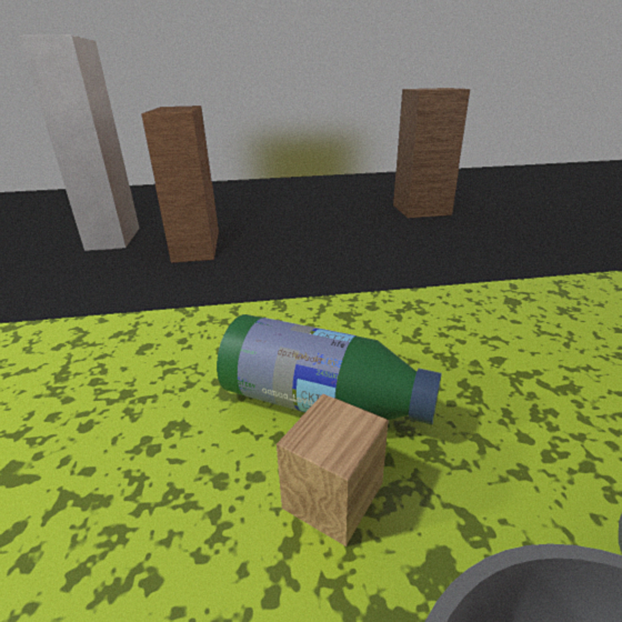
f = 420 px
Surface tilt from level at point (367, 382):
55 deg
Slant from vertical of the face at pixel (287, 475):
0 deg
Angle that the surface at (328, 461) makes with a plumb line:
89 deg
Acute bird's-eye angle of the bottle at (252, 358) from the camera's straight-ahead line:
67 deg
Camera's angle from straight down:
61 deg
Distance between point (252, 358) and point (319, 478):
9.1 cm
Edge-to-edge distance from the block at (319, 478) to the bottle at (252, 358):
1.3 cm
